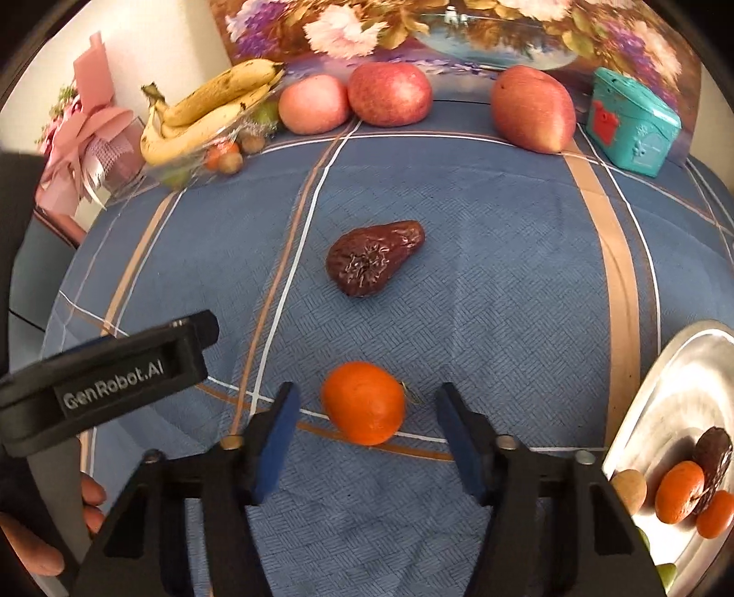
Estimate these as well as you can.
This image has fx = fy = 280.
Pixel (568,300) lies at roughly 12.3 cm from the camera.
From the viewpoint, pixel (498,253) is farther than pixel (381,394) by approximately 3.8 cm.
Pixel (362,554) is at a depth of 10.2 cm.
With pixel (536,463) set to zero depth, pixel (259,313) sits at 10.6 cm.
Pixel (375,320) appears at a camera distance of 14.8 cm.
